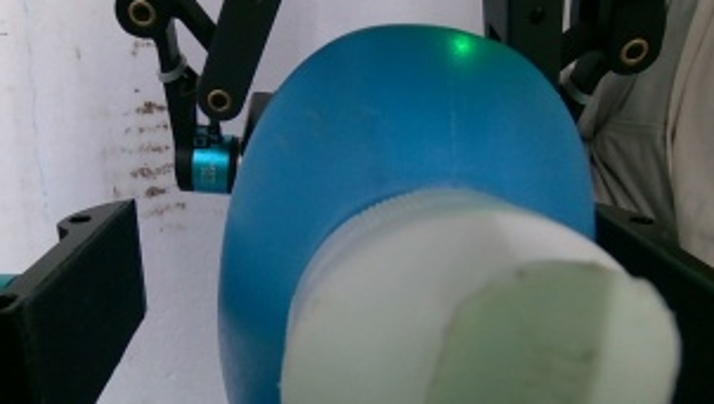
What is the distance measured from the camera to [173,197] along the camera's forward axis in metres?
0.275

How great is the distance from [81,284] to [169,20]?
0.064 meters

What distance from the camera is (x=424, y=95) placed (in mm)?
61

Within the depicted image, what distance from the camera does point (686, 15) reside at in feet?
1.360

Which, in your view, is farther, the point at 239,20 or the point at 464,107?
the point at 239,20

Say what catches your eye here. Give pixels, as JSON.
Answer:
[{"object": "white cap", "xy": [478, 367]}, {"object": "bottle", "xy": [396, 204]}]

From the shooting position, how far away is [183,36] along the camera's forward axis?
269mm

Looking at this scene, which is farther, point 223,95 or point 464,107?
point 223,95

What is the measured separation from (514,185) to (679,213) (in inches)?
16.50

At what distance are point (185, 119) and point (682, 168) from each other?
0.406 meters

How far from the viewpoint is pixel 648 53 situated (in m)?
0.112

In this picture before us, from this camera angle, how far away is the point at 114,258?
0.085 m

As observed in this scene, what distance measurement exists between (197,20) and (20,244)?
22.0cm

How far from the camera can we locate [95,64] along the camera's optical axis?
0.863ft

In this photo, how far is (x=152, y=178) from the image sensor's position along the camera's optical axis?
10.73 inches

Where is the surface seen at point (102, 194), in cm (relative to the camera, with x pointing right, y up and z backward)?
(-14.0, 0.4, -26.9)

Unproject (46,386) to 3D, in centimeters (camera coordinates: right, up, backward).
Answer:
(-4.0, -2.4, -6.2)

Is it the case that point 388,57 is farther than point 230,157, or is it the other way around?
point 230,157
